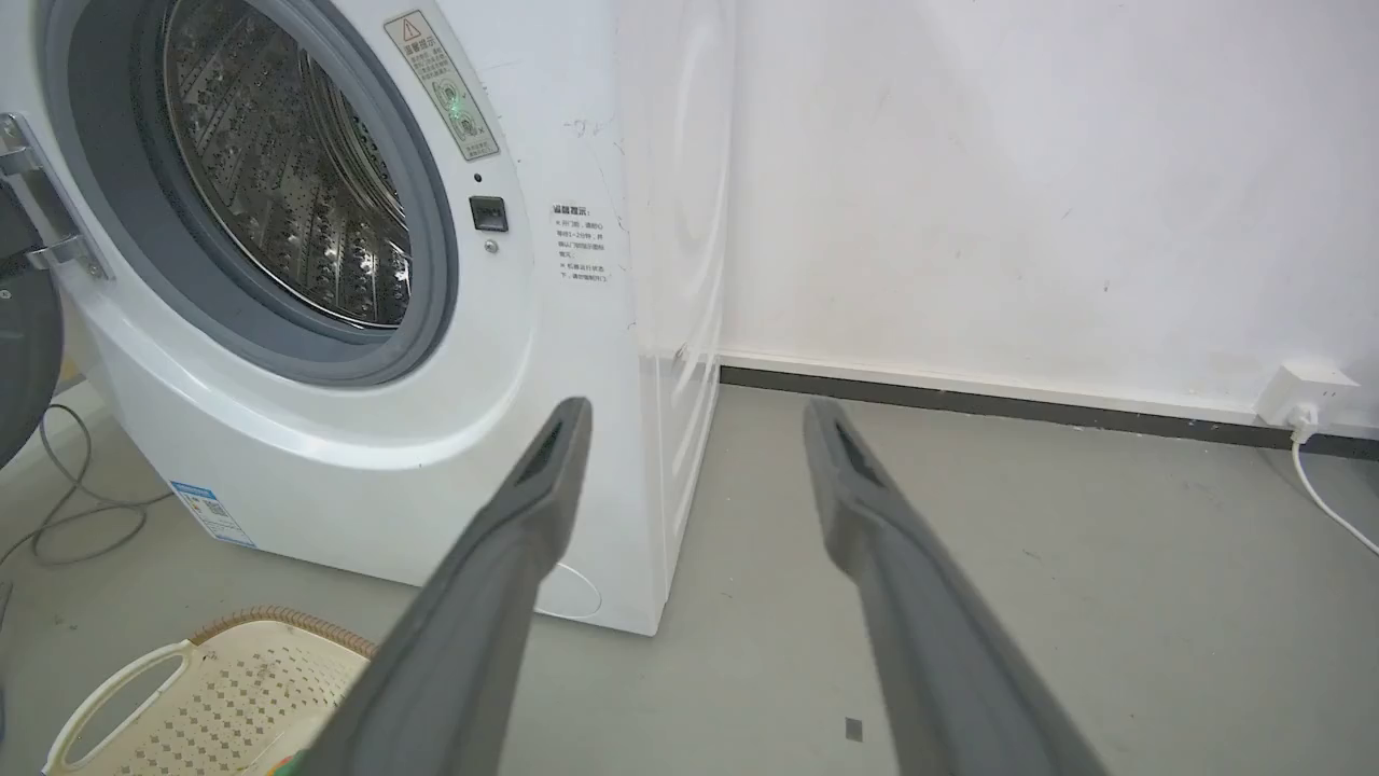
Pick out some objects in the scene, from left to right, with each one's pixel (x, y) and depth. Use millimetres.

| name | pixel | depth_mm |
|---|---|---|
| beige plastic laundry basket | [251, 690] | 492 |
| white washing machine | [331, 267] | 712 |

